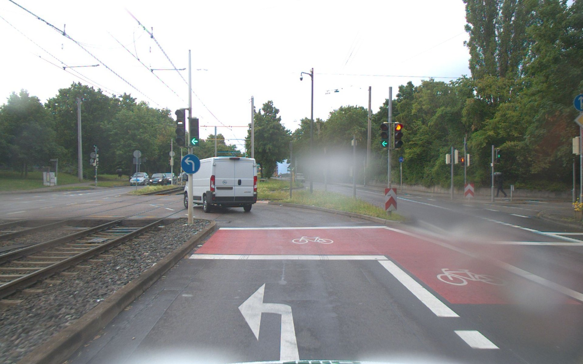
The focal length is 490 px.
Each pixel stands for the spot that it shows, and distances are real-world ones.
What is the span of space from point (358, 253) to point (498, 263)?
2.60 meters

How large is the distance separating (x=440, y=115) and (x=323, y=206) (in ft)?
75.0

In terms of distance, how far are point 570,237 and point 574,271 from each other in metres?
5.28

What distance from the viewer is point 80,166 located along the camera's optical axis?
62233mm

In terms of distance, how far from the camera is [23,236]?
13.9m

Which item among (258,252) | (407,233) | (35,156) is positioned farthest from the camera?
(35,156)

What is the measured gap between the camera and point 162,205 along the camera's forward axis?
24.7m

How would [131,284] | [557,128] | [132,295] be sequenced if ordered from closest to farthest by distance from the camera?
[132,295]
[131,284]
[557,128]

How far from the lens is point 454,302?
19.8 ft

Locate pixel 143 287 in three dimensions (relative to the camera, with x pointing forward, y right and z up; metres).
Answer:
(6.33, -1.97, -1.33)

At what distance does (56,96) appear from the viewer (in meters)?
72.4

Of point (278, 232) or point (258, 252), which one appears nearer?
point (258, 252)

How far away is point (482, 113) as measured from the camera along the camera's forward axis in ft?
128

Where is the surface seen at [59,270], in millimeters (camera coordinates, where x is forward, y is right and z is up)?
(8600, -4159, -1529)

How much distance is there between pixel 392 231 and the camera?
1359 cm

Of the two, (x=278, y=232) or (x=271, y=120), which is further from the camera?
(x=271, y=120)

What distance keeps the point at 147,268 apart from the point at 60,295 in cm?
137

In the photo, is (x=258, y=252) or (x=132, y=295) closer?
(x=132, y=295)

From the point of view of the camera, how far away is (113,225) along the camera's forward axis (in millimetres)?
16503

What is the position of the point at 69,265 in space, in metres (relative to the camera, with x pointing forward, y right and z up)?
(9.18, -4.24, -1.55)

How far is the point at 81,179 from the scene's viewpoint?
6220 cm

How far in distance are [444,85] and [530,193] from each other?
36.4 ft

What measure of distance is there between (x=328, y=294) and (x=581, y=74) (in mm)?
18177
